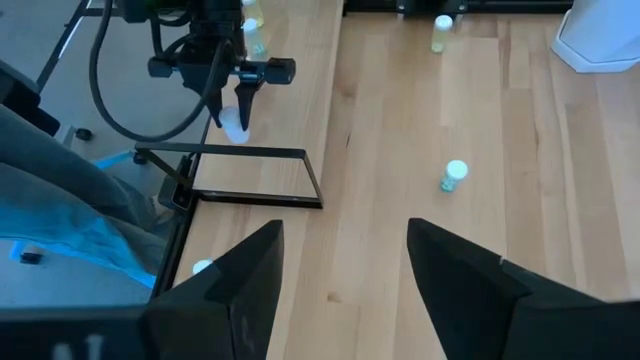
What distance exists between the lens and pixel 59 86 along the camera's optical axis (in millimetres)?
1920

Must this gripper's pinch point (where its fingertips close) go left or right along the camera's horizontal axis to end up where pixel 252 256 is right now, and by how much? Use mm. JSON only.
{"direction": "left", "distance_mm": 26}

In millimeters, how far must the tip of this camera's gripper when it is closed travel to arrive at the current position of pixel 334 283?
373

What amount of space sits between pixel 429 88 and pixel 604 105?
26.7 cm

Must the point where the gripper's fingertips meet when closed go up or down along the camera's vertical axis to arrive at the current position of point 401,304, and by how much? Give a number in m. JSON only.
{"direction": "down", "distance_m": 0.154}

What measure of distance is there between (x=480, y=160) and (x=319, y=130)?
0.253 metres

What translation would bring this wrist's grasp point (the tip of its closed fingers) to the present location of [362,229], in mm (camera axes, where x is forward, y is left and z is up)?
(372, -54, -59)

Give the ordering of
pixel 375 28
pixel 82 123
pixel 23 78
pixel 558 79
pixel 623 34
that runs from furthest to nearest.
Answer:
pixel 82 123, pixel 23 78, pixel 375 28, pixel 558 79, pixel 623 34

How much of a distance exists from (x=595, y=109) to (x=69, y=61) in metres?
2.580

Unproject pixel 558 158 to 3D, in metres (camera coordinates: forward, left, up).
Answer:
(0.478, -0.360, 0.028)

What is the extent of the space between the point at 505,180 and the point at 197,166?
1.610 feet

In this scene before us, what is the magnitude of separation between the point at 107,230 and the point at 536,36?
1249 millimetres

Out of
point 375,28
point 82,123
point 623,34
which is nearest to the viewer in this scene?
point 623,34

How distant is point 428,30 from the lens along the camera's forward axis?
0.604m

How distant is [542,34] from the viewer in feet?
1.852

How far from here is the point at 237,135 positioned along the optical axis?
1.585 feet

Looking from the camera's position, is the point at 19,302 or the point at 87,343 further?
the point at 19,302

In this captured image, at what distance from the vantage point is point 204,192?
0.505m

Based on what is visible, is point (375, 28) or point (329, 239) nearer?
point (329, 239)

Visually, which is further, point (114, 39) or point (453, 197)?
point (114, 39)

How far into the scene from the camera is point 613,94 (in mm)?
504

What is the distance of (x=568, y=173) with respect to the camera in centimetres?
46.8

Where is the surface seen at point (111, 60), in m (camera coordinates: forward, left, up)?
(1.947, 1.271, 0.714)

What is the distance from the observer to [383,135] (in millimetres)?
535

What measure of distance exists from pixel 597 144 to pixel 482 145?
0.164 metres

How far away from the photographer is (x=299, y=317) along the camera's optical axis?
447mm

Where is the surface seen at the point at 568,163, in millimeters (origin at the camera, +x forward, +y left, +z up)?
(474, -372, 20)
